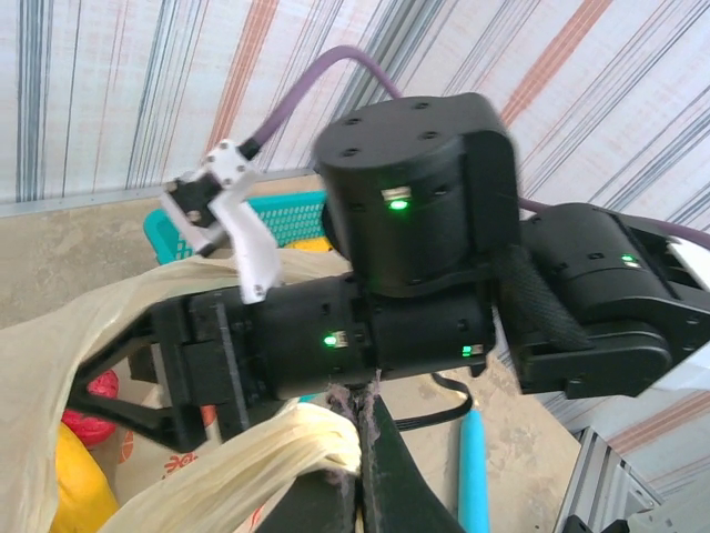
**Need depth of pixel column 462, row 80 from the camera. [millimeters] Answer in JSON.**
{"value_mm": 758}

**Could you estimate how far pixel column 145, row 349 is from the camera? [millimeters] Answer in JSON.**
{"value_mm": 205}

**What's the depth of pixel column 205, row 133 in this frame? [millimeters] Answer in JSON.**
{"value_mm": 677}

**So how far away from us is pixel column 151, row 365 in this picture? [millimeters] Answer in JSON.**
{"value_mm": 213}

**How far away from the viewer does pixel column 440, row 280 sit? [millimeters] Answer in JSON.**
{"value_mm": 177}

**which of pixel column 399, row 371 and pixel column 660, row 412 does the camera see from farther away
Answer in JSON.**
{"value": "pixel column 660, row 412"}

